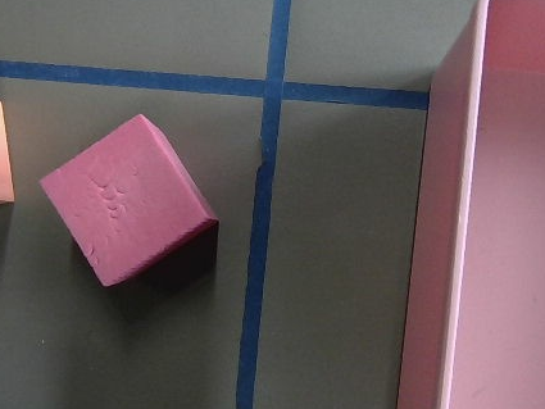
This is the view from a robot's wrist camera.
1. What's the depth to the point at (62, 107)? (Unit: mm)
around 343mm
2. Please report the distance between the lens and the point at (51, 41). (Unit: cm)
around 34.4cm
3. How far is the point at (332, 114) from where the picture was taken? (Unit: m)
around 0.343m
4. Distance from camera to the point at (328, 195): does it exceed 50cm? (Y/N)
N
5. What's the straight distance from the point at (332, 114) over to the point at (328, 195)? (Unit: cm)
around 4.7cm
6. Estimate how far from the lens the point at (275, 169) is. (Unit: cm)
around 34.3cm
